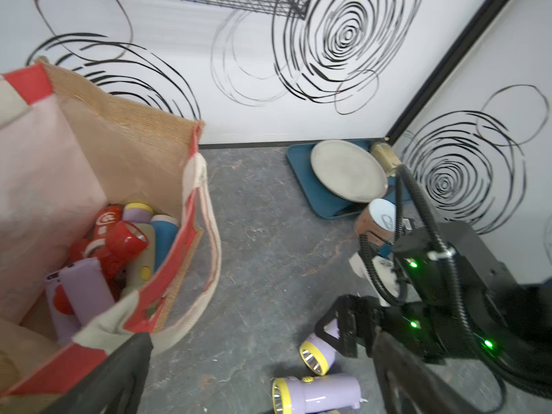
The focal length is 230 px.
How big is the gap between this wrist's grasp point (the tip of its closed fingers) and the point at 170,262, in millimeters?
125

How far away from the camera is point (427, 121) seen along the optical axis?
2.311 feet

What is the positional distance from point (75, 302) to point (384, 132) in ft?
2.799

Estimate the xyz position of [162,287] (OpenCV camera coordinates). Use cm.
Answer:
(-9.7, 6.4, 19.0)

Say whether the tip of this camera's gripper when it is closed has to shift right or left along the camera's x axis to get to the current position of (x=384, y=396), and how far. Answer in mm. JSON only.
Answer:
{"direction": "right", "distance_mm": 46}

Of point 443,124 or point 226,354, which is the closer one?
point 226,354

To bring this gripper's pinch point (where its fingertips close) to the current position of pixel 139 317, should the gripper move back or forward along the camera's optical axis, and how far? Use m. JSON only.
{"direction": "forward", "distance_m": 0.066}

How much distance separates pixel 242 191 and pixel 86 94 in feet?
1.016

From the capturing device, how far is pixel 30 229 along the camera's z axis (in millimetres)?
272

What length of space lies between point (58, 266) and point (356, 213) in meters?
0.556

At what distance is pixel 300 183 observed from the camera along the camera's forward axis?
55.1 cm

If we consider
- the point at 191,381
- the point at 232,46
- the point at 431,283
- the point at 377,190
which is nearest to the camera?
the point at 431,283

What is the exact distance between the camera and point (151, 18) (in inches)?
14.83

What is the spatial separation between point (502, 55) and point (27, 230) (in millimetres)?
913

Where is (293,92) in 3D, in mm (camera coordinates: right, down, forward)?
(39, -259, 565)

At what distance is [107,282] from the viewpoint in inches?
11.02

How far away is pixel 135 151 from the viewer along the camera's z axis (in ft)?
0.876

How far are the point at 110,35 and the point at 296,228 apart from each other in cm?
46.5

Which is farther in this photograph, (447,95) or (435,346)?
(447,95)

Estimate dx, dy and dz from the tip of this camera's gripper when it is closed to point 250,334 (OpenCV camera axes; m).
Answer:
(-0.034, 0.136, 0.265)

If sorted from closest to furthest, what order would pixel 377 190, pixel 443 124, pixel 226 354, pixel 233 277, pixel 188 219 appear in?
pixel 188 219 < pixel 226 354 < pixel 233 277 < pixel 377 190 < pixel 443 124

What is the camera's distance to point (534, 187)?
20.38 inches

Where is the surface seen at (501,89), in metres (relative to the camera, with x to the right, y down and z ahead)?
(0.498, -0.244, 0.548)

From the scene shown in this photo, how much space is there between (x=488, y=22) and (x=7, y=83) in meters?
0.847

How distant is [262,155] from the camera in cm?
58.3

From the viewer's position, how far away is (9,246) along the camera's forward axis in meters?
0.253

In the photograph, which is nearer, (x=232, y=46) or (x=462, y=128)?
(x=232, y=46)
